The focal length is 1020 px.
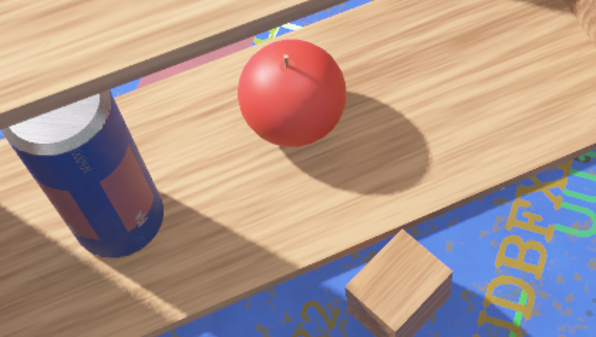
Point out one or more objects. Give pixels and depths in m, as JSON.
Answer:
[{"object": "block", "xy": [398, 290], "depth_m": 0.548}]

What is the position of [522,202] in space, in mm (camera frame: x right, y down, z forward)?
(135, 21, 609)

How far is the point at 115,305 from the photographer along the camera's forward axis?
23.35 inches

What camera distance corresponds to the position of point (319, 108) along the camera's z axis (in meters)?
0.587

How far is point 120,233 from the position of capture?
57.6cm

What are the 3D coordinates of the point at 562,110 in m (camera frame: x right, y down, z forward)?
(0.165, -0.036, 0.625)

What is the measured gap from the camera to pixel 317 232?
602 millimetres

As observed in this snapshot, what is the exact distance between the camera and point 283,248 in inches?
23.60

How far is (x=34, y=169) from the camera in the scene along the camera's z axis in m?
0.510

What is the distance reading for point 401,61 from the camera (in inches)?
25.63

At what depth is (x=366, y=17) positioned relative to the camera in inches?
26.34
